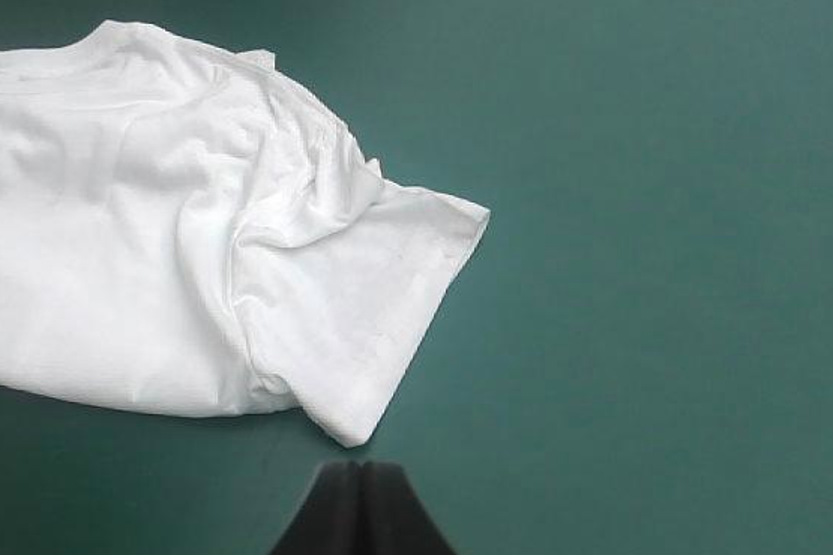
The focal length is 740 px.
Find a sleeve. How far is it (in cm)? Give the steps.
Position in the image: (341, 284)
Edge pixels: (248, 228), (423, 332)
Apparent size = √((423 − 248)² + (332 − 228)²) = 204 px
True size ≈ 12.9 cm
Depth = focal length × true size ÷ apparent size = 740 × 12.9 ÷ 204 = 46.8 cm
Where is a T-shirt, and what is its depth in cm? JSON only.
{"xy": [123, 219], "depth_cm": 48.3}
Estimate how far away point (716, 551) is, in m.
0.405
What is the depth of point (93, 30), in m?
0.552
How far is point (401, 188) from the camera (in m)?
0.493
